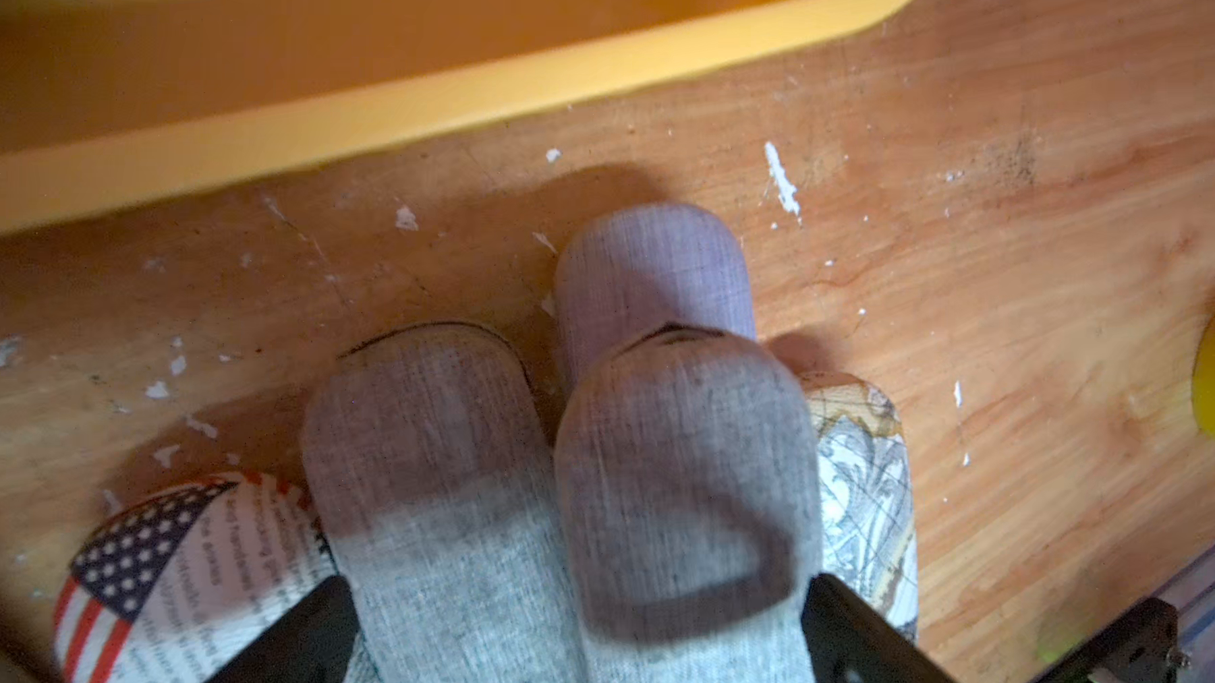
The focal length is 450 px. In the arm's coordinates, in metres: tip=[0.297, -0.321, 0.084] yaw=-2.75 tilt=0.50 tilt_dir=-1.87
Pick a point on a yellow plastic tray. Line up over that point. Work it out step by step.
Yellow plastic tray: at (146, 75)
Where the gripper would land: (572, 599)
Gap right in the picture ~ -0.091 m
Gap up in the picture ~ 0.111 m
Picture right, in the arm's axes = (cos(yaw), sin(yaw)) = (cos(-2.75), sin(-2.75)) = (-0.924, -0.382)
Picture up, in the arm's axes = (-sin(yaw), cos(yaw)) = (0.382, -0.924)
Move = gap right * picture right + gap up * picture up = -0.091 * (-0.924, -0.382) + 0.111 * (0.382, -0.924) = (0.126, -0.068) m
Goal = tip + move = (0.297, -0.321) + (0.126, -0.068) = (0.423, -0.389) m
Length of the move = sqrt(0.126**2 + (-0.068)**2) = 0.143 m
Lined up already (within 0.02 m)? 0.143 >= 0.02, so no
